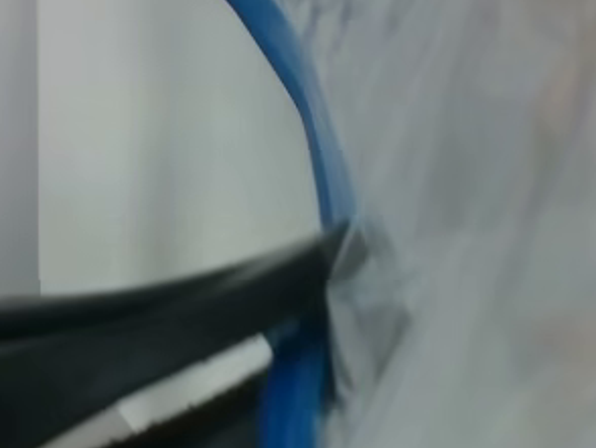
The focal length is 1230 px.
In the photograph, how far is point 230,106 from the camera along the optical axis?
1.631ft

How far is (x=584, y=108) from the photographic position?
1.003 ft

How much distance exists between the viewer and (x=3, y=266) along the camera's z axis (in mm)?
838

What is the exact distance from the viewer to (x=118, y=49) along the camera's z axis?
61.2 cm

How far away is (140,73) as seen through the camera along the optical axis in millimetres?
586

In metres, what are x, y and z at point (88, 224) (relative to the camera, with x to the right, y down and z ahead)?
(-0.117, 0.000, 0.688)

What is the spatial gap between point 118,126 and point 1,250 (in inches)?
9.61

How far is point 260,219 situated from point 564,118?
0.622 ft

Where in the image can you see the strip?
[286, 51]

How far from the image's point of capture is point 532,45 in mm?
322

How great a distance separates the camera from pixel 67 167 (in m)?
0.713

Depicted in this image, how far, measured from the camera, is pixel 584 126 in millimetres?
306

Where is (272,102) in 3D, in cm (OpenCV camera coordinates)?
(-0.9, -4.5, 46.1)
